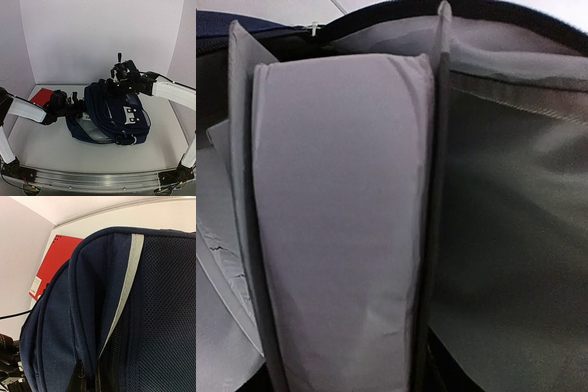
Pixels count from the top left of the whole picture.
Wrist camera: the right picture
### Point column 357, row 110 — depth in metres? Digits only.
0.058

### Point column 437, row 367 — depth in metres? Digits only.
0.066

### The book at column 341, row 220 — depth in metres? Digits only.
0.062

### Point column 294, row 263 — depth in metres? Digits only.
0.061

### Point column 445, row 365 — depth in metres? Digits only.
0.066

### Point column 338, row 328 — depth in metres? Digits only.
0.063

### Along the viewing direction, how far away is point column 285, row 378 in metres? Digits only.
0.059

